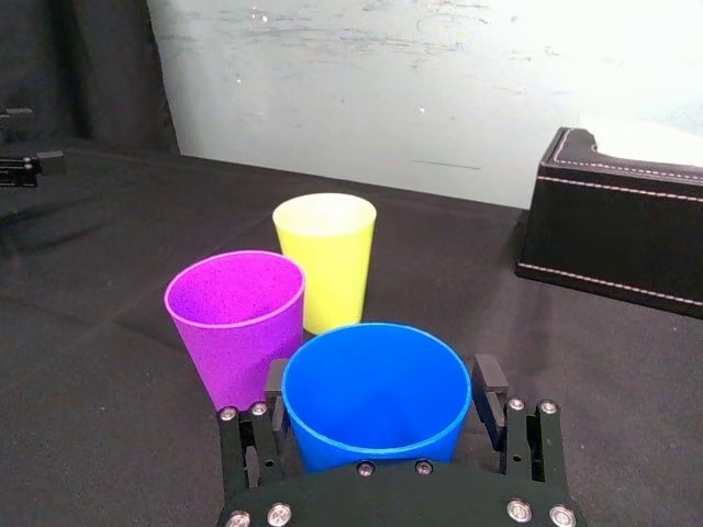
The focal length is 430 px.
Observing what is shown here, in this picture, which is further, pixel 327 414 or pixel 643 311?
pixel 643 311

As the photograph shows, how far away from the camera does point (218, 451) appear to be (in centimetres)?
21.7

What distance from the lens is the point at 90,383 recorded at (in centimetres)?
25.7

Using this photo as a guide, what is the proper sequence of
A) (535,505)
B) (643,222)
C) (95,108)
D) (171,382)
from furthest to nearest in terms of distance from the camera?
(95,108), (643,222), (171,382), (535,505)

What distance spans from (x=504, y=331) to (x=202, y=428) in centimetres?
19.9

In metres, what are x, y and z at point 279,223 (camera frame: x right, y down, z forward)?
(-0.045, -0.028, 0.258)

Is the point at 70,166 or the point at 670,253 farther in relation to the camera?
the point at 70,166

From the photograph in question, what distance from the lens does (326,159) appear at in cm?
86.6

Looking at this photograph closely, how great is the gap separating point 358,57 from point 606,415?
689 mm

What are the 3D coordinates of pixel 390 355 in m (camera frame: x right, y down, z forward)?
(0.015, 0.037, 0.187)

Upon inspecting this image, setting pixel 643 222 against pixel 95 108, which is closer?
pixel 643 222

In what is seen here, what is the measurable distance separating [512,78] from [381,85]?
0.713 ft

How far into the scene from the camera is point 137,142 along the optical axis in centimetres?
87.5

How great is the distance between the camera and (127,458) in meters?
0.213

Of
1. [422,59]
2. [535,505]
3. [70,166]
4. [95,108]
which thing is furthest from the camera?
[95,108]

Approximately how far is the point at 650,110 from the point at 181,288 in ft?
2.141

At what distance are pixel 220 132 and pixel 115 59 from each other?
0.234 metres

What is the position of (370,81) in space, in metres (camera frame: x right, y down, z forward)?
(0.026, -0.329, 0.752)

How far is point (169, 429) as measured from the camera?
0.748ft

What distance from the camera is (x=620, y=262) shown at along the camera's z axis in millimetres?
310

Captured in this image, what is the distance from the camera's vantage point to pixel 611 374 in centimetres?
25.8

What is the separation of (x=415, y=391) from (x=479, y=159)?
614 millimetres

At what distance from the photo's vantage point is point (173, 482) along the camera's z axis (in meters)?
0.202
